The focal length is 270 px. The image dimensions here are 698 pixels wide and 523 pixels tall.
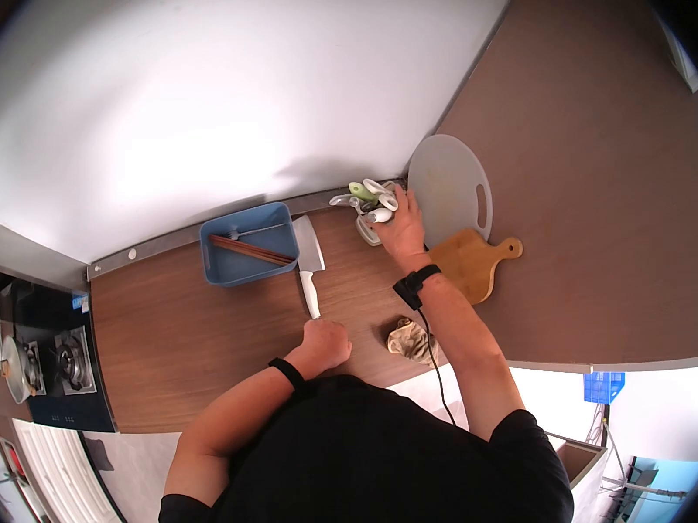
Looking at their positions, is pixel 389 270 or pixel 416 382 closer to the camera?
pixel 389 270

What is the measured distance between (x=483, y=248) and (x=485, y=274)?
5.5 cm

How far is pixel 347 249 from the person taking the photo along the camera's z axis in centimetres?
73.6

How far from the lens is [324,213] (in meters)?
0.776

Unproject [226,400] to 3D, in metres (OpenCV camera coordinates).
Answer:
(-0.178, 0.200, 0.323)

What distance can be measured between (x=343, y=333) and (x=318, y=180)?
0.446 m

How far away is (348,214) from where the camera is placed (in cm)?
77.8

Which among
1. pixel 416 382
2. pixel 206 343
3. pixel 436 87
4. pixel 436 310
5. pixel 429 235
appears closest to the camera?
pixel 436 310

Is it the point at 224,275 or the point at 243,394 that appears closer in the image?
the point at 243,394

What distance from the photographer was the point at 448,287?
0.449m

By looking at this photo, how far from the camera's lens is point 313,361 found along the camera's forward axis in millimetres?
410

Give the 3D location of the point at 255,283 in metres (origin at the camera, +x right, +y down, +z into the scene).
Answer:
(-0.245, 0.056, 0.671)

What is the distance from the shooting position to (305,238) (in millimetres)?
737

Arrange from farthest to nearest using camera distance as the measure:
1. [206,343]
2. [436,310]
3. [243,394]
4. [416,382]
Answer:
1. [416,382]
2. [206,343]
3. [436,310]
4. [243,394]

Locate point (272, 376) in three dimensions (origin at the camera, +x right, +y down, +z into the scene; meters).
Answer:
(-0.116, 0.174, 0.371)

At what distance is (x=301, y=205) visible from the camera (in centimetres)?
72.7

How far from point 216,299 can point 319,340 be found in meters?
0.373

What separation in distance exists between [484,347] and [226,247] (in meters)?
0.640

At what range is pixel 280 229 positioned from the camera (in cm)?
76.0

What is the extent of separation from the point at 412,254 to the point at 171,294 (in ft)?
2.117

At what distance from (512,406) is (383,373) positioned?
43.8cm

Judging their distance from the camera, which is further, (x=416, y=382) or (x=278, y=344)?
(x=416, y=382)

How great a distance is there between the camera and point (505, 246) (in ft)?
1.515
